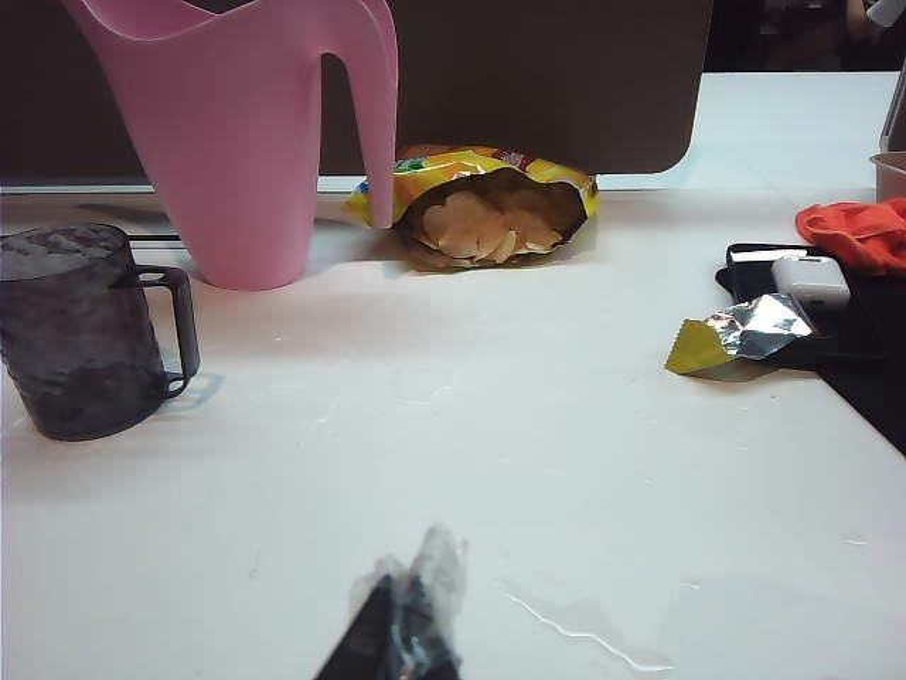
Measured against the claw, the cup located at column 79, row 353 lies left.
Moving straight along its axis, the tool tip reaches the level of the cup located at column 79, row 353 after 211 mm.
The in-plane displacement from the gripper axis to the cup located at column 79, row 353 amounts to 190 mm left and 97 mm down.
